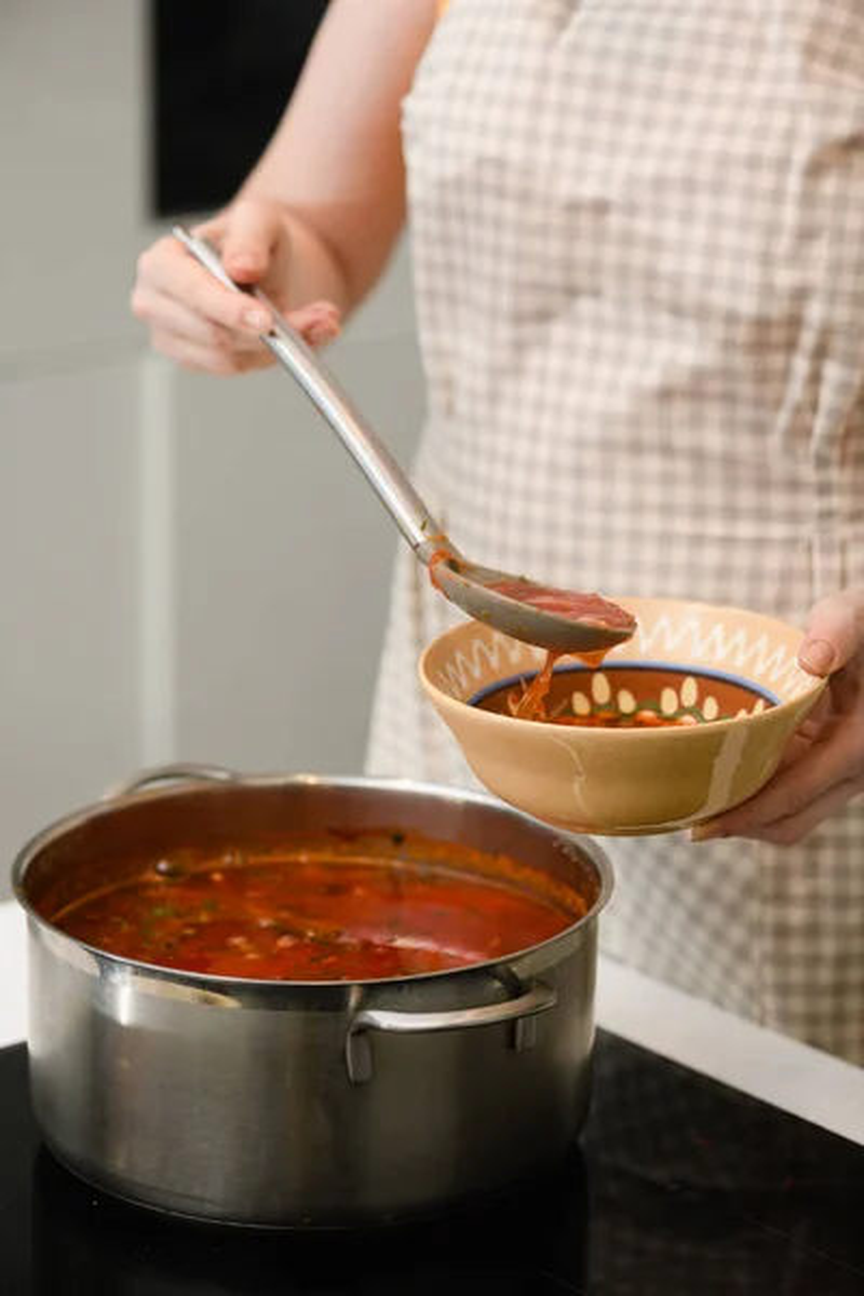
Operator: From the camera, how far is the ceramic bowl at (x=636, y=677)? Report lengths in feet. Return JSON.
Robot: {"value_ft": 4.6}
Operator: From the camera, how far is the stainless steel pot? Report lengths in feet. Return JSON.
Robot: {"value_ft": 4.1}
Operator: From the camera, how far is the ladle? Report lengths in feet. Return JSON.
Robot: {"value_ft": 4.6}
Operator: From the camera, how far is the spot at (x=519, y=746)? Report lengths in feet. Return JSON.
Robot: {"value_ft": 4.2}
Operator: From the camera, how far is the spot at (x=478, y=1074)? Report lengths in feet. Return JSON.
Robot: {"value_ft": 4.2}
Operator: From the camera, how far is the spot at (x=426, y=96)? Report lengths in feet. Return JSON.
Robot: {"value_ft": 5.7}
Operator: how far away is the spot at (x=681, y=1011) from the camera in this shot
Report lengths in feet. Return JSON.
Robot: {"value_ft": 5.0}
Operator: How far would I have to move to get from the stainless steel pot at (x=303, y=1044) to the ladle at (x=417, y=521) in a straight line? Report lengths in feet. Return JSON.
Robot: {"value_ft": 0.9}
